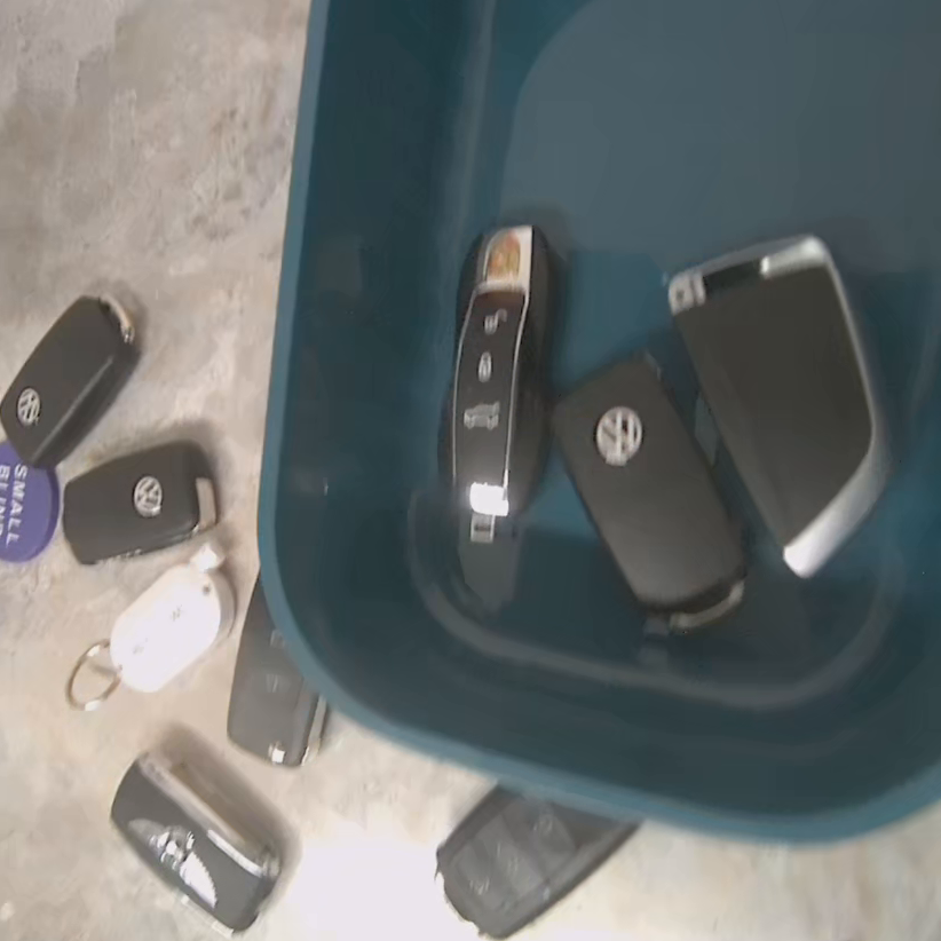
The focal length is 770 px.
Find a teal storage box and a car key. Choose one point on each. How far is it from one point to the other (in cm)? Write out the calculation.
Teal storage box: at (734, 50), depth ≈ 21.4 cm
Car key: at (645, 479), depth ≈ 20.9 cm
Difference in the image plane ≈ 11.5 cm
Depth difference = 21.4 − 20.9 = 0.5 cm
Distance = √(difference in the image plane² + depth difference²) = √(11.5² + 0.5²) = 11.5 cm
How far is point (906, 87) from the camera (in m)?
0.198
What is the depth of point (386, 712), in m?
0.190
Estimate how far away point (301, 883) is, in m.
0.273
